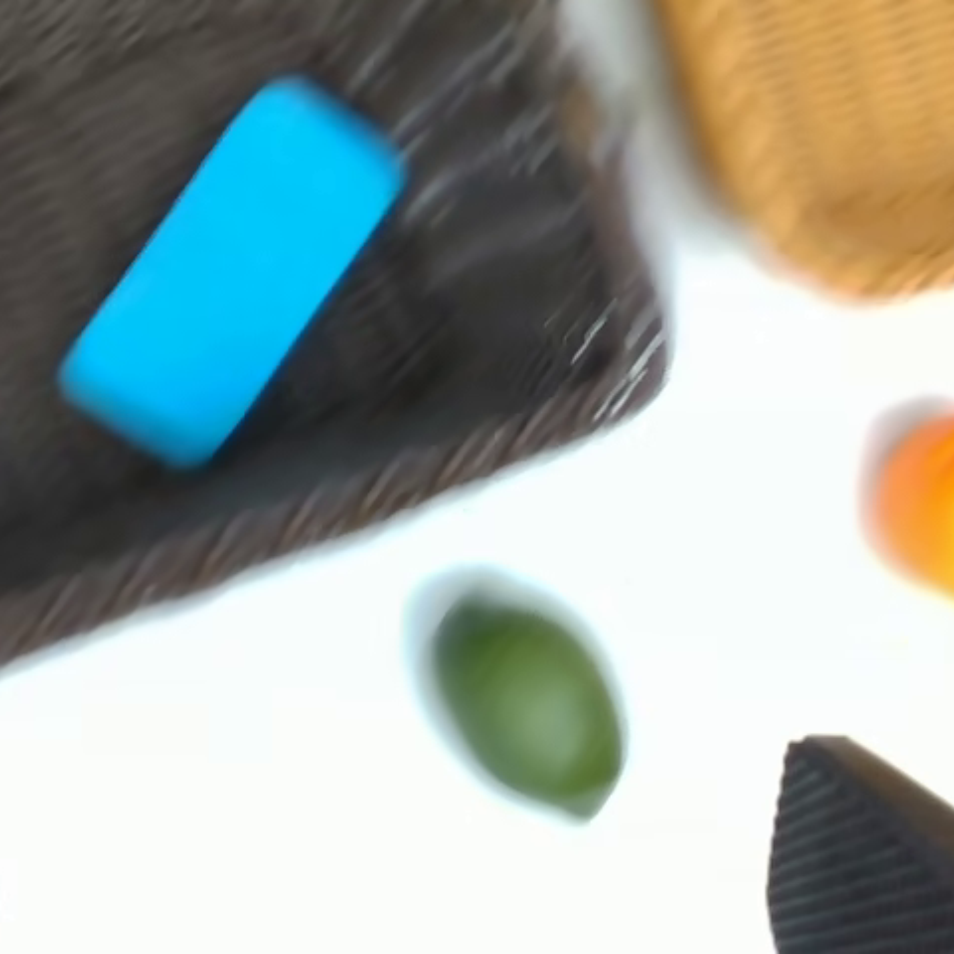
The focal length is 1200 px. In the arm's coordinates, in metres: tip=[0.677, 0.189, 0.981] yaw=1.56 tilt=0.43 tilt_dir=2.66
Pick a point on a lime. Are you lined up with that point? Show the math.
Lime: at (529, 704)
Going straight down, the gripper lands at: (217, 599)
Offset right in the picture ≈ 0.094 m
Offset up in the picture ≈ -0.039 m
Picture right, in the arm's axes = (cos(yaw), sin(yaw)) = (cos(1.56), sin(1.56)) = (0.011, 1.000)
Picture up, in the arm's axes = (-sin(yaw), cos(yaw)) = (-1.000, 0.011)
Move = offset right × picture right + offset up × picture up = 0.094 × (0.011, 1.000) + (-0.039) × (-1.000, 0.011) = (0.040, 0.094) m
Goal = tip + move = (0.677, 0.189) + (0.040, 0.094) = (0.717, 0.283) m
Distance to move = √(0.040² + 0.094²) = 0.102 m
Lined up (within 0.02 m)? 0.102 ≥ 0.02, so no
